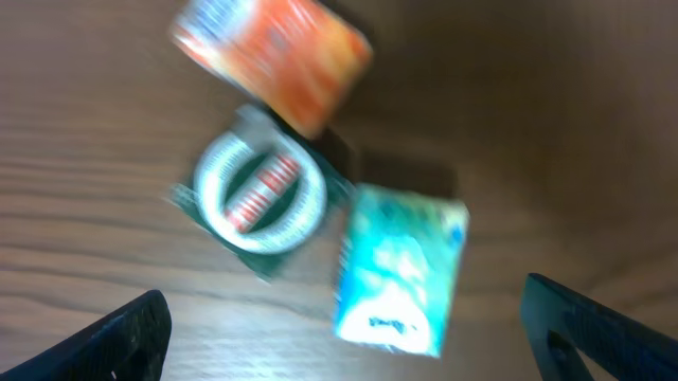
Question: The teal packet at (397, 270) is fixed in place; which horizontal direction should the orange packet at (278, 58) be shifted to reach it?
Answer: right

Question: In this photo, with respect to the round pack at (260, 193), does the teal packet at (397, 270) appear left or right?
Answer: right

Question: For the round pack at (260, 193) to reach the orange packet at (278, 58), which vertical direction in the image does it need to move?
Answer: up

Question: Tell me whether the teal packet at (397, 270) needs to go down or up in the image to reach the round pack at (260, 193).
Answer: up

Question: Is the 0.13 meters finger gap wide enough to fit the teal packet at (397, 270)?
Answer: Yes.

